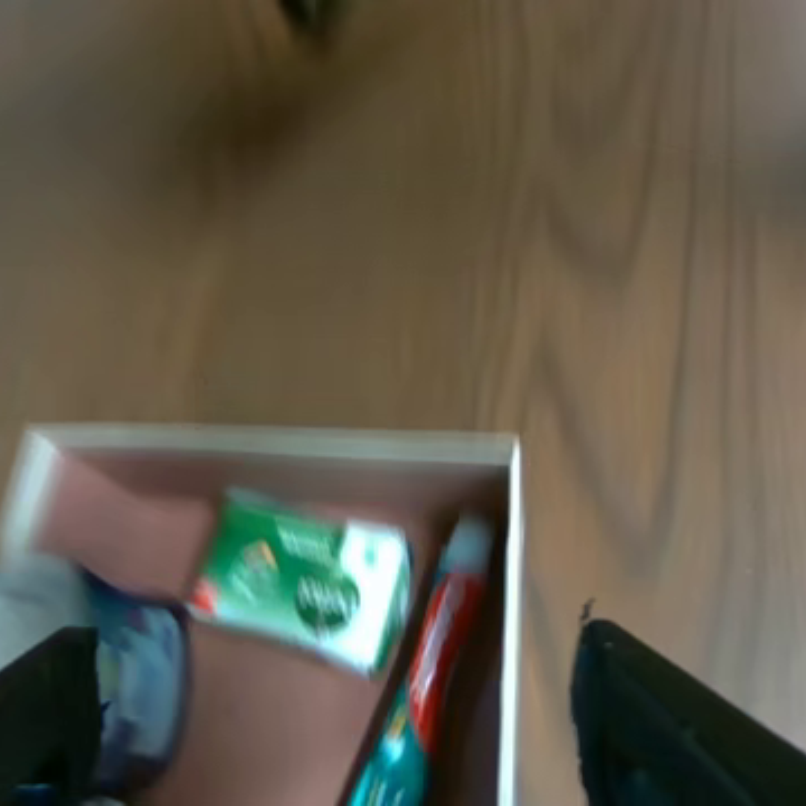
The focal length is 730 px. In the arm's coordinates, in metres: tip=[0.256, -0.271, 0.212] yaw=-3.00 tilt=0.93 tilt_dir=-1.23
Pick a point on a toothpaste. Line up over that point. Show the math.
Toothpaste: at (408, 742)
Going straight down, the gripper lands at: (461, 722)
Gap right in the picture ≈ -0.019 m
Gap up in the picture ≈ -0.007 m
Picture right, in the arm's axes = (cos(yaw), sin(yaw)) = (cos(-3.00), sin(-3.00)) = (-0.990, -0.141)
Picture up, in the arm's axes = (-sin(yaw), cos(yaw)) = (0.141, -0.990)
Move = gap right × picture right + gap up × picture up = -0.019 × (-0.990, -0.141) + (-0.007) × (0.141, -0.990) = (0.018, 0.010) m
New position = tip + move = (0.256, -0.271) + (0.018, 0.010) = (0.274, -0.261) m
Distance to move = √(0.018² + 0.010²) = 0.021 m
Lined up to begin with (within 0.02 m)? 0.021 ≥ 0.02, so no
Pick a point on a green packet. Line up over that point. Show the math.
Green packet: at (303, 583)
Going straight down, the gripper lands at: (461, 722)
Gap right in the picture ≈ -0.059 m
Gap up in the picture ≈ 0.054 m
Picture right, in the arm's axes = (cos(yaw), sin(yaw)) = (cos(-3.00), sin(-3.00)) = (-0.990, -0.141)
Picture up, in the arm's axes = (-sin(yaw), cos(yaw)) = (0.141, -0.990)
Move = gap right × picture right + gap up × picture up = -0.059 × (-0.990, -0.141) + 0.054 × (0.141, -0.990) = (0.066, -0.045) m
New position = tip + move = (0.256, -0.271) + (0.066, -0.045) = (0.322, -0.316) m
Distance to move = √(0.066² + (-0.045)²) = 0.080 m
Lined up to begin with (within 0.02 m)? 0.080 ≥ 0.02, so no
